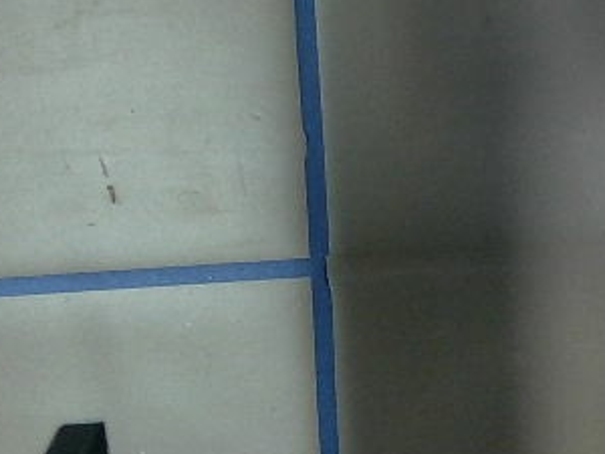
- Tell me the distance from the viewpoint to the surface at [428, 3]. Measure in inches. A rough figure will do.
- That's 17 in.
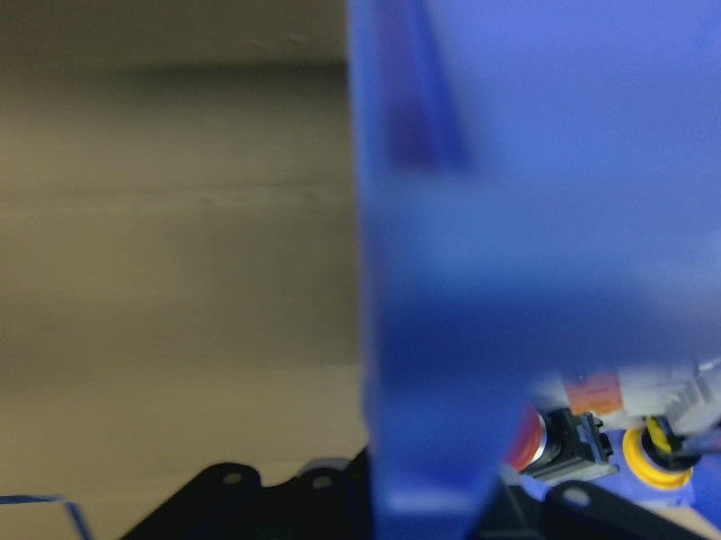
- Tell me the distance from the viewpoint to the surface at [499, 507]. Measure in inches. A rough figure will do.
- That's 4 in.
